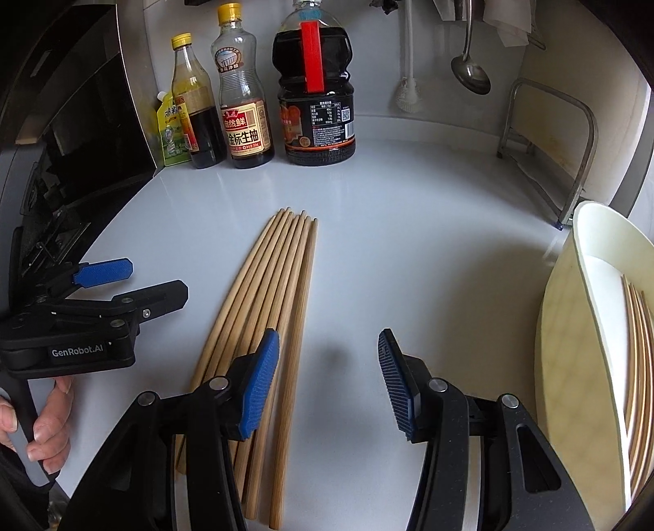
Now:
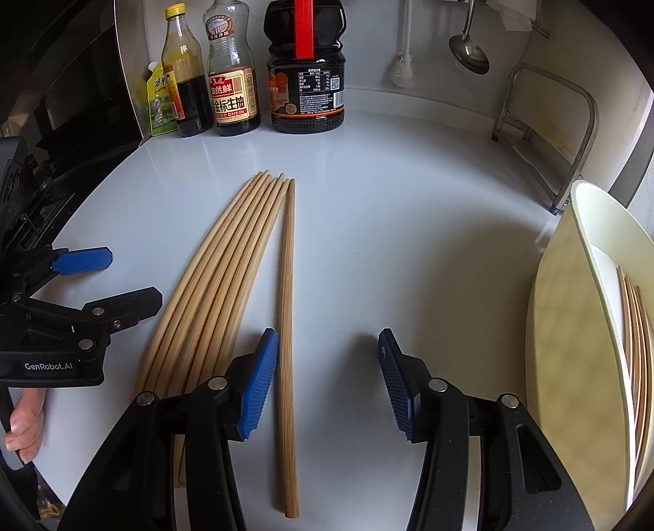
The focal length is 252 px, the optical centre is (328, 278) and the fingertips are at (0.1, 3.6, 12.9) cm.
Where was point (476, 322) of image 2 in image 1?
[488, 341]
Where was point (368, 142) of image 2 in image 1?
[381, 171]
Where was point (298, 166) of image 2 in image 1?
[316, 200]
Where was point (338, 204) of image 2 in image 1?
[359, 238]
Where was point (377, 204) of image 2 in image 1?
[395, 236]
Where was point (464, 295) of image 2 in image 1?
[477, 317]
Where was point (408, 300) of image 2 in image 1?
[425, 323]
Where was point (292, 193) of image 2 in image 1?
[314, 230]
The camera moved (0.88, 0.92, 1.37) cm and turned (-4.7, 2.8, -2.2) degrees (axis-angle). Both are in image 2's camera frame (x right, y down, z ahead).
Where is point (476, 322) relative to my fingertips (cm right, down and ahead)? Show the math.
Same point in image 1: (488, 341)
Lens distortion: too large to triangulate
Depth ≈ 13.3 cm
Right of the camera ≈ 9.0 cm
Down from the camera ≈ 2.7 cm
Offset = (right, down, depth) − fingertips = (9.0, 2.7, 13.3) − (0.1, 3.6, 12.9) = (8.9, -0.9, 0.4) cm
Between the fingers? no
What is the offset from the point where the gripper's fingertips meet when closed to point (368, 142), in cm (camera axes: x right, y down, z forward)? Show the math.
Same point in image 1: (381, 171)
Lens distortion: too large to triangulate
Depth ≈ 27.1 cm
Right of the camera ≈ 4.8 cm
Down from the camera ≈ -16.5 cm
Offset = (right, down, depth) − fingertips = (4.8, -16.5, 27.1) − (0.1, 3.6, 12.9) = (4.7, -20.1, 14.2) cm
Between the fingers? no
